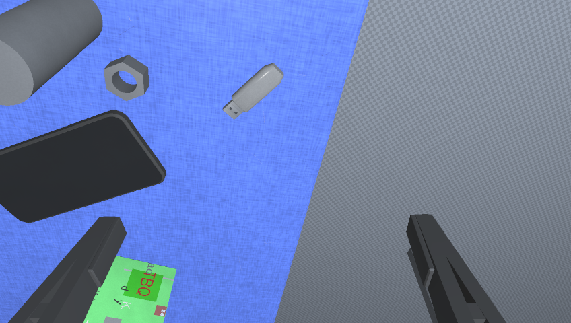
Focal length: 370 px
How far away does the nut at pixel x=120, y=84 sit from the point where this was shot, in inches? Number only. 10.3
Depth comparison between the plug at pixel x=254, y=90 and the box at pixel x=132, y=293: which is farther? box
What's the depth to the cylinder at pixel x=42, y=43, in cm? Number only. 18.0
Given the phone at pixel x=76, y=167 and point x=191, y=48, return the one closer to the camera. point x=191, y=48
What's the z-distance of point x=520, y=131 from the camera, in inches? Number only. 44.8
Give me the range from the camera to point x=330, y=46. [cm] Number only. 25.6
